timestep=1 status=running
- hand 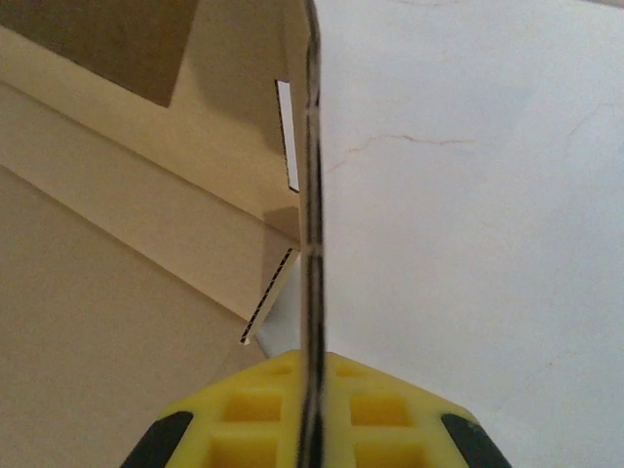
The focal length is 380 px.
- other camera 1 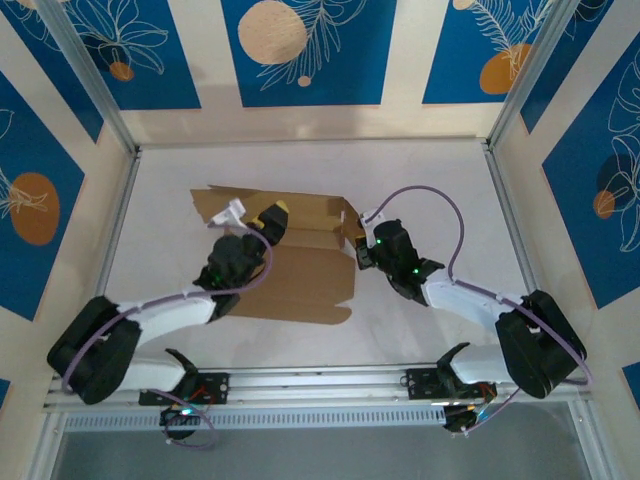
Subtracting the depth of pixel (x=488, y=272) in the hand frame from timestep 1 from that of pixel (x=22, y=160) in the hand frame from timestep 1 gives 0.035 metres.
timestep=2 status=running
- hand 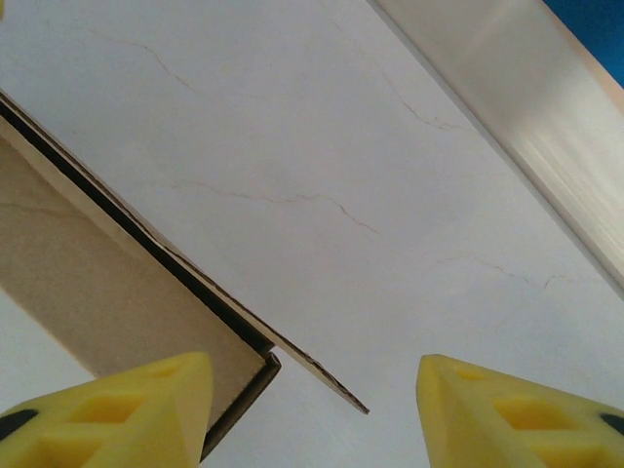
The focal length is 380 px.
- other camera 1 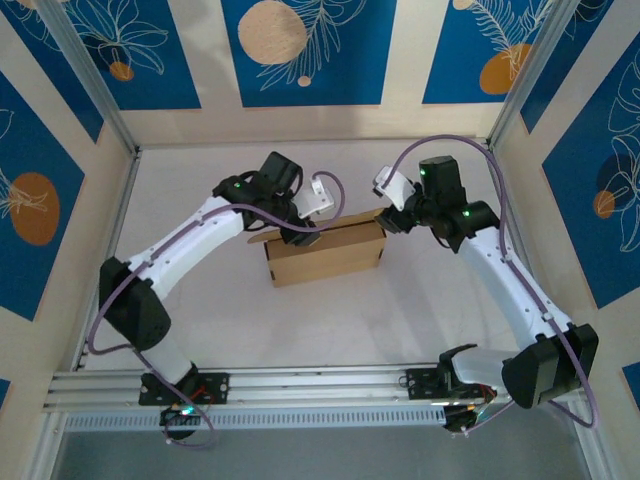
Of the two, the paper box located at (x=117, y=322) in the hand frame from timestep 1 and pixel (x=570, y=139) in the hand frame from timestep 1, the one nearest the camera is the paper box located at (x=117, y=322) in the hand frame from timestep 1.
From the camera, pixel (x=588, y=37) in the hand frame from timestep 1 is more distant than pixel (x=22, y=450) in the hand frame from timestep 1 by 0.150 metres.
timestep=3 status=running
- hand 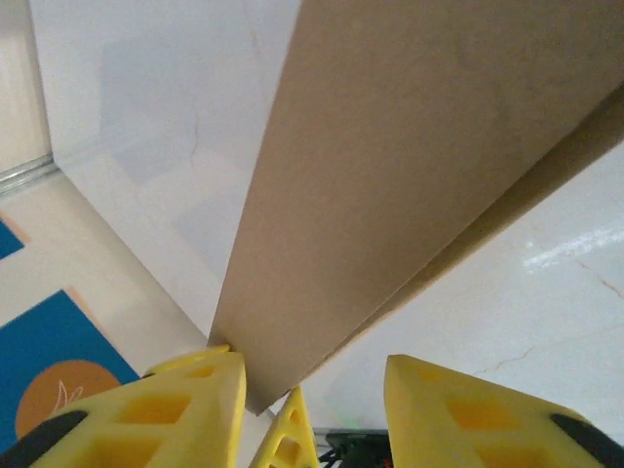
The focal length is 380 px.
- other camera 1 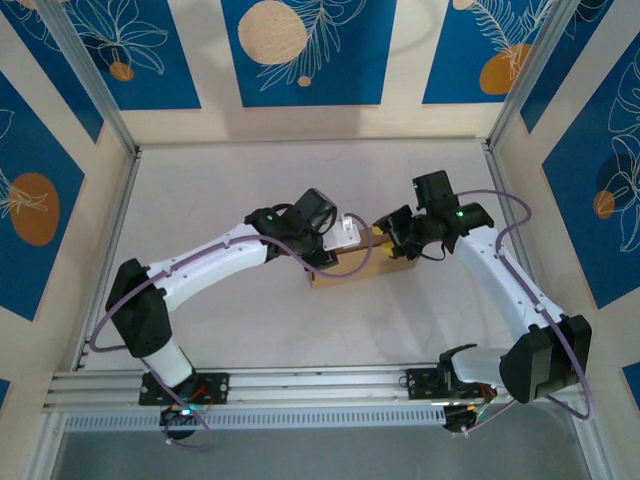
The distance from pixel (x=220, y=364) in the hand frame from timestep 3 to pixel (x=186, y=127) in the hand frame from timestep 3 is 0.369 metres.
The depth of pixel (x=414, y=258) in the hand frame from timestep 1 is 0.225 metres.
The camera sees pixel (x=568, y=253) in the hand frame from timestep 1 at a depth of 0.226 metres.
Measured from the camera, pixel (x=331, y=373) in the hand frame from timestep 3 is 0.507 metres away.
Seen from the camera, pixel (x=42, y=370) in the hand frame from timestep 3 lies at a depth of 0.665 metres.
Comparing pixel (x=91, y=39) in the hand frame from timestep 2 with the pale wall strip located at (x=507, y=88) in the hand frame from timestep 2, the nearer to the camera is pixel (x=91, y=39) in the hand frame from timestep 2.
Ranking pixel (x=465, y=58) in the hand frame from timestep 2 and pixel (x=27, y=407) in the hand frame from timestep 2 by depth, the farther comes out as pixel (x=465, y=58) in the hand frame from timestep 2.
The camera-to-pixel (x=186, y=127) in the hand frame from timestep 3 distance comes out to 0.405 metres.
